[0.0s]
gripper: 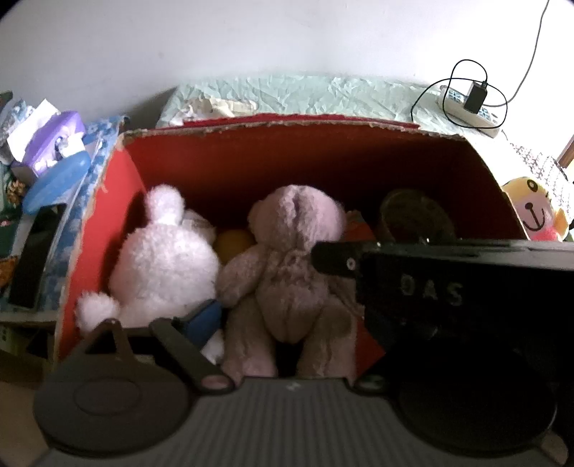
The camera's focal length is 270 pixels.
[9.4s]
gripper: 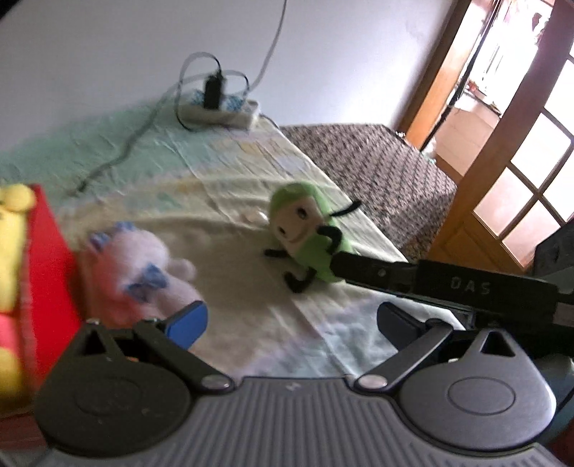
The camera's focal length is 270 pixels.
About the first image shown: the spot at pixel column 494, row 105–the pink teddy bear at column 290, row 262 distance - 0.87 m.
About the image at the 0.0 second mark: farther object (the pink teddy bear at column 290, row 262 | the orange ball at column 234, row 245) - The orange ball.
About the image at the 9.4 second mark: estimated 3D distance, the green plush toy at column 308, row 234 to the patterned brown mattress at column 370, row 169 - 0.58 m.
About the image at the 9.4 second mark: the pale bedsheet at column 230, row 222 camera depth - 0.34 m.
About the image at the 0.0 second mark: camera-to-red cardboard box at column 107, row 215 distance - 0.14 m.
